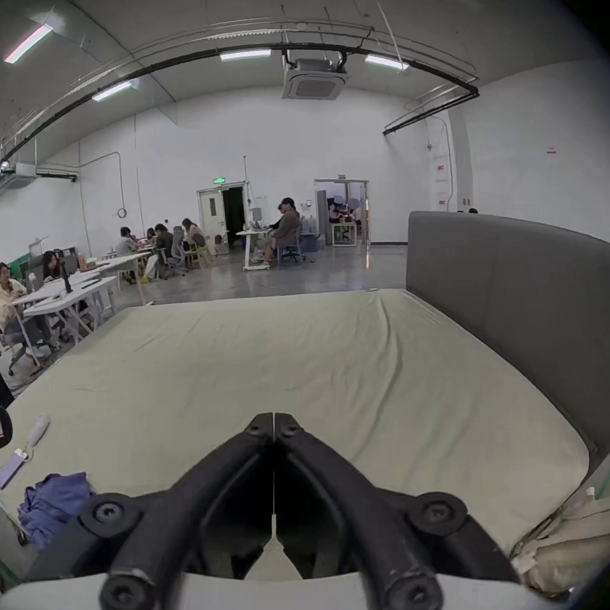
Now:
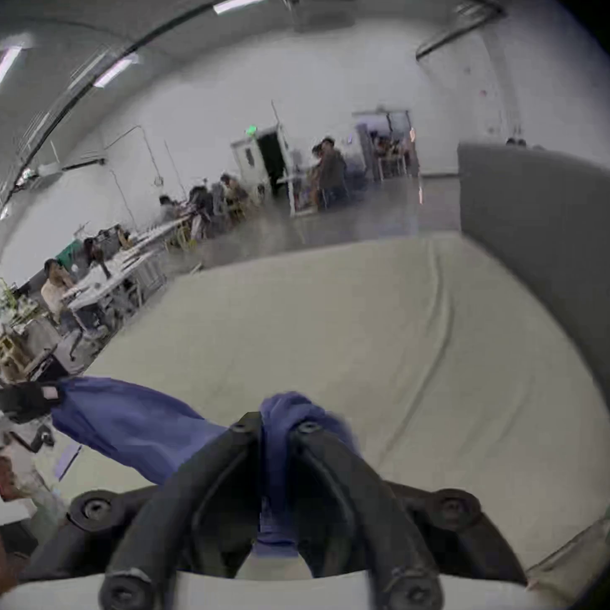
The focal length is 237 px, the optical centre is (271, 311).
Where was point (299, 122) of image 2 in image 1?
[264, 181]
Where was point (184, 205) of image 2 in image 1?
[143, 241]
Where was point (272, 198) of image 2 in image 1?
[227, 251]
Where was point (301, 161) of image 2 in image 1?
[260, 218]
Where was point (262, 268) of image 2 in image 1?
[222, 308]
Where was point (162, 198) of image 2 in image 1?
[124, 230]
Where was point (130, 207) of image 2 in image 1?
[89, 232]
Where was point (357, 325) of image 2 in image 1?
[316, 358]
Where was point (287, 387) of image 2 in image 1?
[254, 408]
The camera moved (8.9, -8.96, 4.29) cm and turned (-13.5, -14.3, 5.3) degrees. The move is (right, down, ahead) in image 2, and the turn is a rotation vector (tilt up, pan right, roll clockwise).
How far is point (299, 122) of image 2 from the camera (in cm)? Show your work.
Same point in image 1: (264, 181)
Lens distortion: too large to triangulate
Depth by eye ≈ 510.5 cm
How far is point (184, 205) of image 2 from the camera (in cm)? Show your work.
Same point in image 1: (143, 241)
Lens distortion: too large to triangulate
Depth by eye ≈ 473.8 cm
